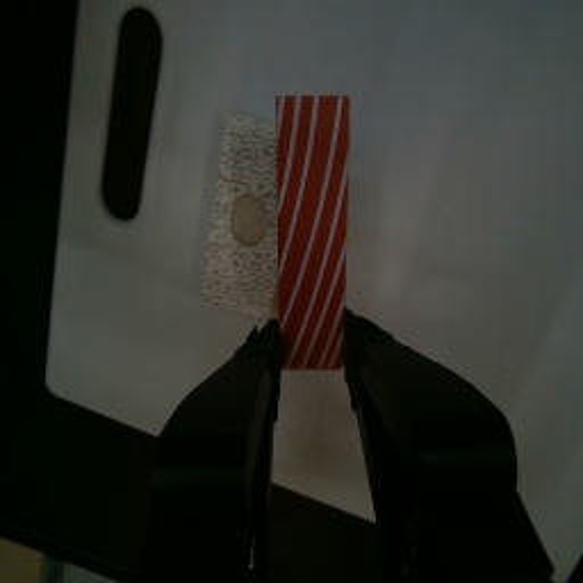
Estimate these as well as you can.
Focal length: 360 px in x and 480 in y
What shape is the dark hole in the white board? It's a long, narrow slot with rounded ends.
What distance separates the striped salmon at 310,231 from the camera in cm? 13.0 centimeters
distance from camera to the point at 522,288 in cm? 19.2 centimeters
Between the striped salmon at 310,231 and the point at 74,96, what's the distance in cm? 14.9 centimeters
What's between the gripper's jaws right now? A red piece with pale diagonal stripes is between the jaws.
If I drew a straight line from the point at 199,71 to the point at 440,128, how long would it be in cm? 12.4 centimeters
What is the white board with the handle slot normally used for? cutting food on
